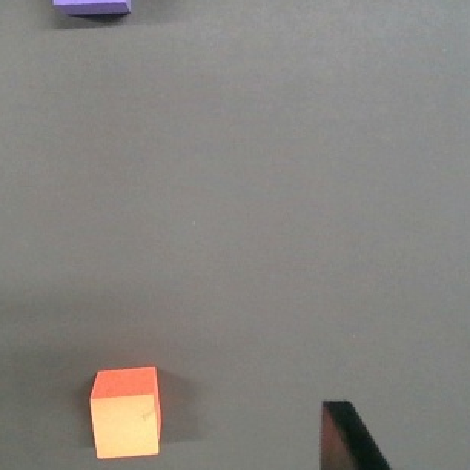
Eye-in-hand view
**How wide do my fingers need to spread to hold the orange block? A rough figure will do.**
roughly 64 millimeters

